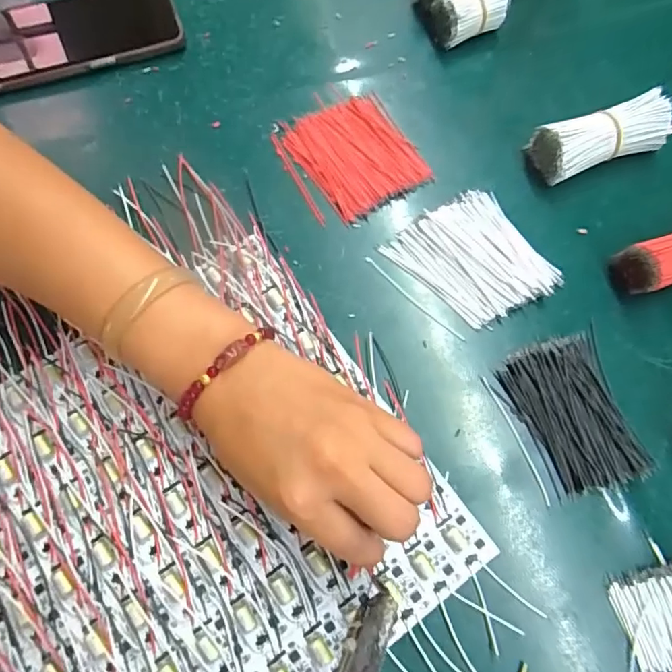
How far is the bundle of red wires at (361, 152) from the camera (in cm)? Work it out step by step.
Endpoints: (298, 189), (401, 131)
Physical span ~ 8.4 cm
Span in the image = sqrt((401 - 298)**2 + (189 - 131)**2) = 118 px
Focal length ~ 530 px
Depth = focal length * physical span / span in the image = 530 * 8.4 / 118 = 37.7 cm
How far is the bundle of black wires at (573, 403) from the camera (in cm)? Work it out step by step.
Endpoints: (540, 342), (608, 489)
Physical span ~ 9.5 cm
Span in the image = sqrt((608 - 540)**2 + (489 - 342)**2) = 162 px
Depth = focal length * physical span / span in the image = 530 * 9.5 / 162 = 31.1 cm
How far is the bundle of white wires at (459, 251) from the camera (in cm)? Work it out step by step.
Endpoints: (426, 212), (513, 309)
Physical span ~ 8.5 cm
Span in the image = sqrt((513 - 426)**2 + (309 - 212)**2) = 130 px
Depth = focal length * physical span / span in the image = 530 * 8.5 / 130 = 34.7 cm
